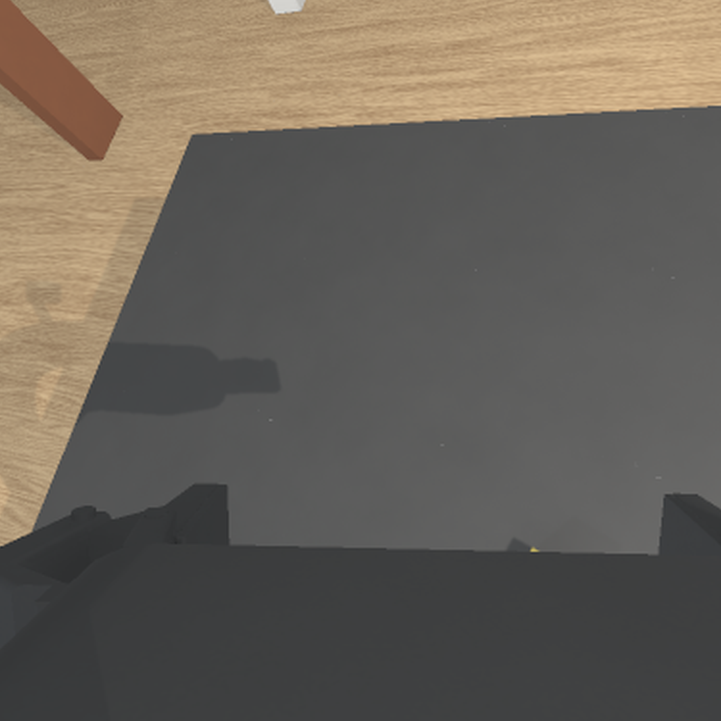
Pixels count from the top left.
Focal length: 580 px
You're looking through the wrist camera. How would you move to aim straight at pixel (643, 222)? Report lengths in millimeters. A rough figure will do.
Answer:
You'd go 193 millimeters to the right and 98 millimeters up.
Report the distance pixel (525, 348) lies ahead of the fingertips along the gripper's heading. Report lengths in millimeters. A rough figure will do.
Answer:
About 349 millimeters.
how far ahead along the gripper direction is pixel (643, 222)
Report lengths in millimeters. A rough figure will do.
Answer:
It's 380 millimeters.
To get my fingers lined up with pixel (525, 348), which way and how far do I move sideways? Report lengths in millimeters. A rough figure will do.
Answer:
My estimate is 90 millimeters to the right.
